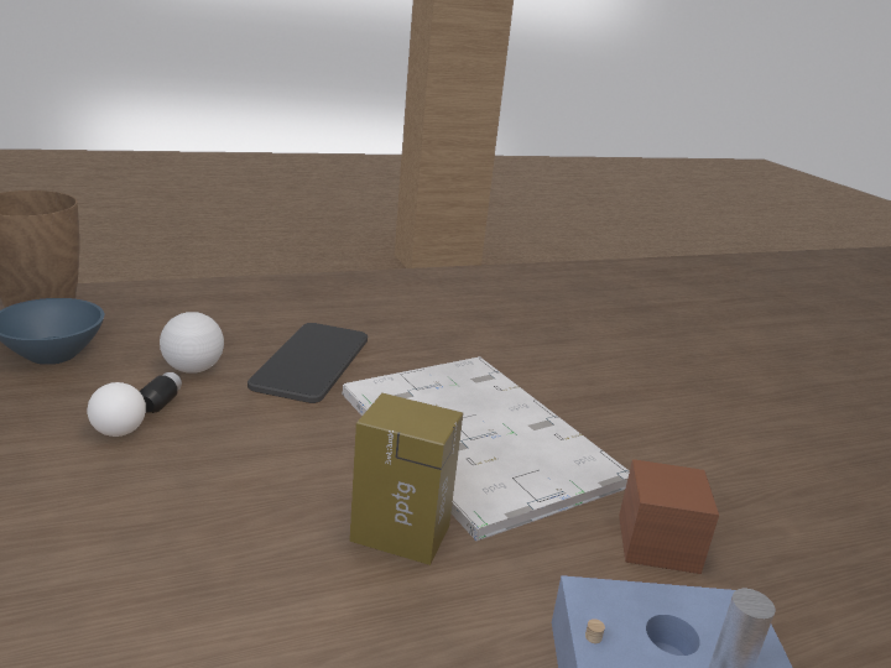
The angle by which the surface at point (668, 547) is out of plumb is 0 degrees.
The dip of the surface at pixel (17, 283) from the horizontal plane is 81 degrees.
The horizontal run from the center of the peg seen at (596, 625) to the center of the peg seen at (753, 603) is 7.1 cm.
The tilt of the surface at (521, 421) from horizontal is 0 degrees.
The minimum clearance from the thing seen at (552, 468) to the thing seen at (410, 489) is 1.0 cm.
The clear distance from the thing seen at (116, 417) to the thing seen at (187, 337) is 6.8 cm.
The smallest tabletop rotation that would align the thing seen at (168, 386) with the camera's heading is 9 degrees.
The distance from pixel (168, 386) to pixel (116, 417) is 6.8 cm.
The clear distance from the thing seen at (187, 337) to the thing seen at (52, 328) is 5.8 cm.
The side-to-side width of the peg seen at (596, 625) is 0.9 cm.
